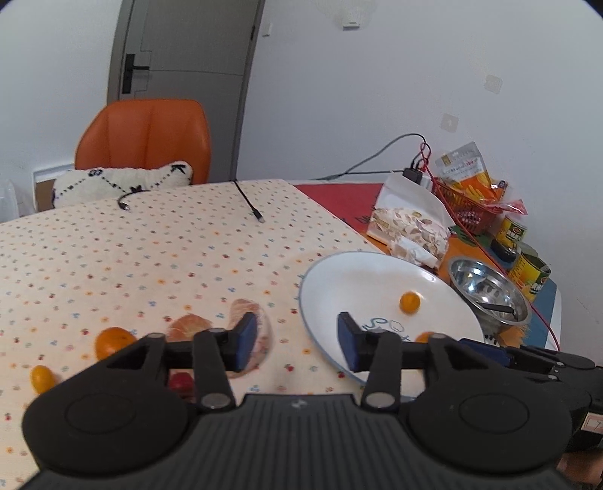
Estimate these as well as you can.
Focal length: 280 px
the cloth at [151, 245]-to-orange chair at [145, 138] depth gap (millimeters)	434
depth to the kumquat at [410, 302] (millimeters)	303
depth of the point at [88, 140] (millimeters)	650
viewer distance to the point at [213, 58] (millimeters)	1340
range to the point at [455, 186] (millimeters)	688
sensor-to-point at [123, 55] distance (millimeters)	1008
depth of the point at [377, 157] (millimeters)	970
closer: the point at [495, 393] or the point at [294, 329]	point at [495, 393]
